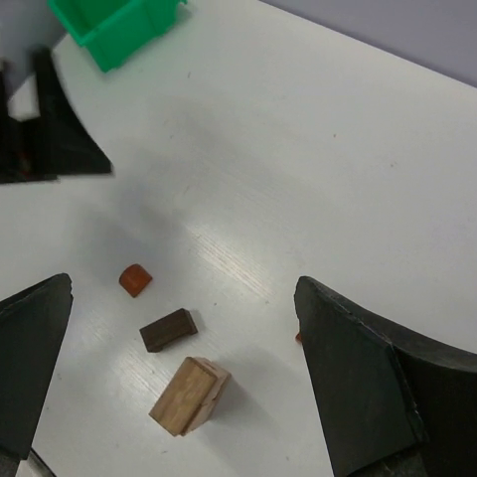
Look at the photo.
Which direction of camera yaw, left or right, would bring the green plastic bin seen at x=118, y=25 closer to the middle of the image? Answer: Left
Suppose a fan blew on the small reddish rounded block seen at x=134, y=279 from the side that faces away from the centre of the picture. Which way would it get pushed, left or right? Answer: Right
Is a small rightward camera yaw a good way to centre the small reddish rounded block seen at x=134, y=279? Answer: No
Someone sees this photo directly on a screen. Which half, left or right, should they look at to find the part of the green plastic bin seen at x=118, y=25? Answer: Left
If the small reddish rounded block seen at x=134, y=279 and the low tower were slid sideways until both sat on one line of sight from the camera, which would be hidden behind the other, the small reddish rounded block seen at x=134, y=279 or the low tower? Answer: The small reddish rounded block
